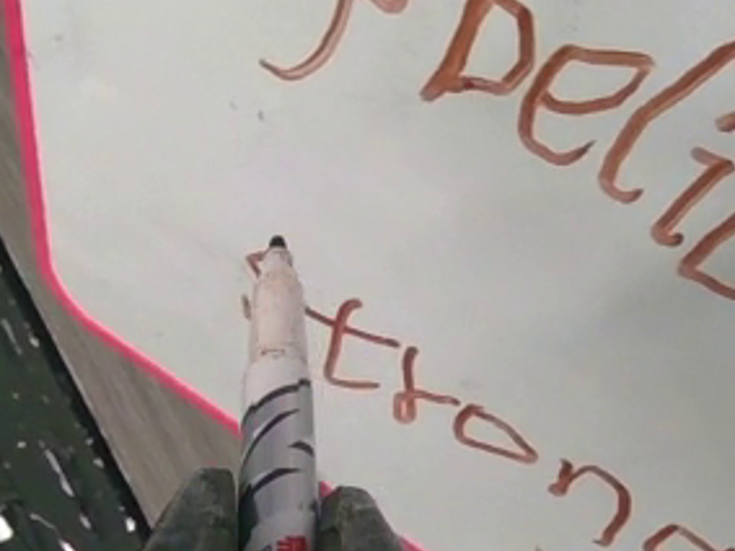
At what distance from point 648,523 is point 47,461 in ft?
0.817

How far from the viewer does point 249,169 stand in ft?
0.958

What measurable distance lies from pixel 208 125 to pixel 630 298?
11.6 centimetres

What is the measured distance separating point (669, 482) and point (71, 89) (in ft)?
0.628

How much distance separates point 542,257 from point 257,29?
0.082 m

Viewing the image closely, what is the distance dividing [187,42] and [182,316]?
11.3 cm

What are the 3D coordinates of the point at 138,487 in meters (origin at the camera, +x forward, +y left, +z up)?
(0.427, 0.089, -0.083)

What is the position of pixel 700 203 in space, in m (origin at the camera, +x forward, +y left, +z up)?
(0.218, -0.063, 0.013)

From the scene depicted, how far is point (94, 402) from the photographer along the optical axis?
0.432 metres

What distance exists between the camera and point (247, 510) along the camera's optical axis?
134mm

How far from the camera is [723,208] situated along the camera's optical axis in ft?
0.706

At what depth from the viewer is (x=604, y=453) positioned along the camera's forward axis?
0.281m

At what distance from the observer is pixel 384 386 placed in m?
0.320

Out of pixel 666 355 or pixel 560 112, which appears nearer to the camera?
pixel 560 112

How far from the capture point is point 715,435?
0.834ft

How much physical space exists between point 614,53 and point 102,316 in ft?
0.790

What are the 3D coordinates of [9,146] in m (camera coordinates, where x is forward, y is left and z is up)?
(0.440, 0.142, 0.051)

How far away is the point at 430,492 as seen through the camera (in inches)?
13.45

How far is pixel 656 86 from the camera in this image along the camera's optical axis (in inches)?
8.16
